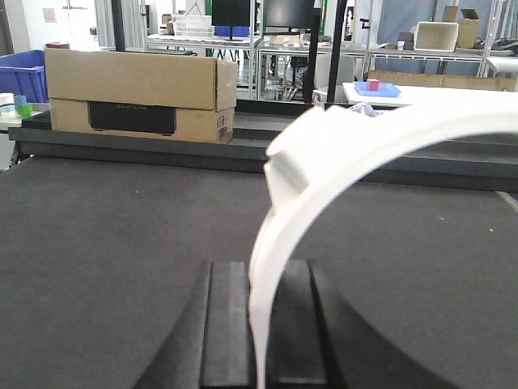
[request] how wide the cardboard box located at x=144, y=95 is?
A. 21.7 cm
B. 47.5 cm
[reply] A. 21.7 cm
